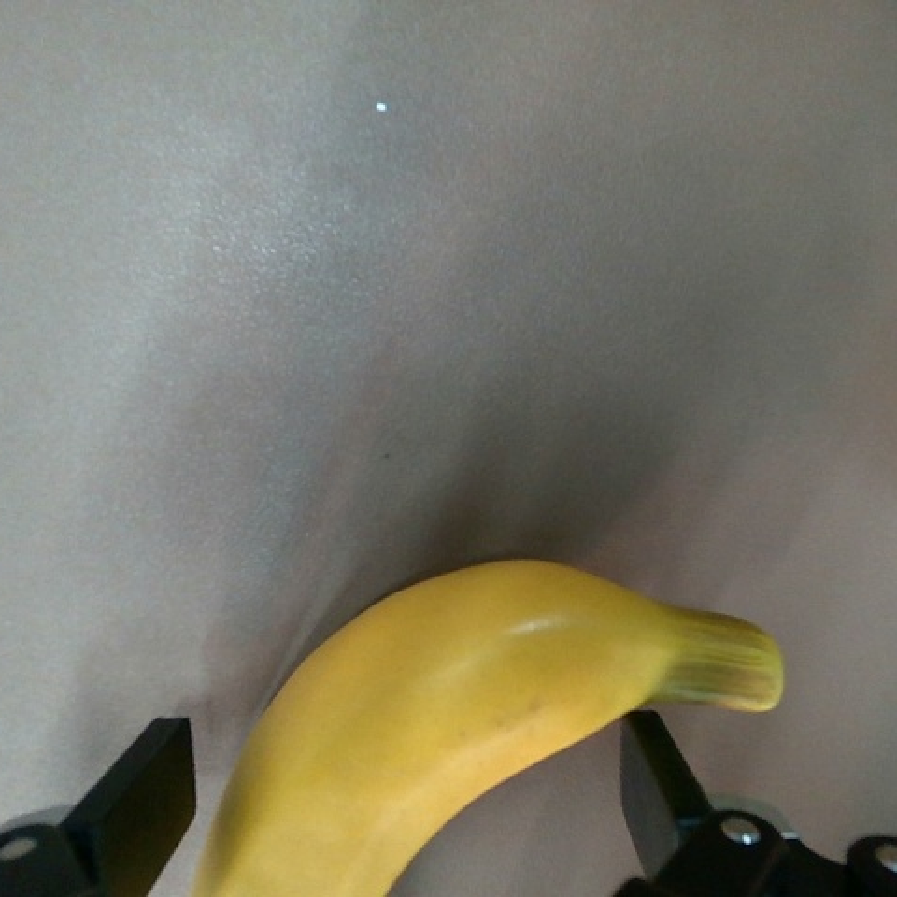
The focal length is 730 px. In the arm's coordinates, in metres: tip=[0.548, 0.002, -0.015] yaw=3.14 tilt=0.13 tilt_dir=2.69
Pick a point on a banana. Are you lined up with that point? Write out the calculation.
Banana: at (469, 720)
Going straight down, the gripper lands at: (410, 730)
Gap right in the image ≈ 0.009 m
Gap up in the image ≈ 0.023 m
Image right, in the arm's axes = (cos(yaw), sin(yaw)) = (cos(3.14), sin(3.14)) = (-1.000, 0.002)
Image up, in the arm's axes = (-sin(yaw), cos(yaw)) = (-0.002, -1.000)
Move = gap right * image right + gap up * image up = 0.009 * (-1.000, 0.002) + 0.023 * (-0.002, -1.000) = (-0.009, -0.023) m
New position = tip + move = (0.548, 0.002) + (-0.009, -0.023) = (0.539, -0.021) m
Distance to move = sqrt((-0.009)^2 + (-0.023)^2) = 0.025 m
Lined up (within 0.02 m)? 0.025 >= 0.02, so no
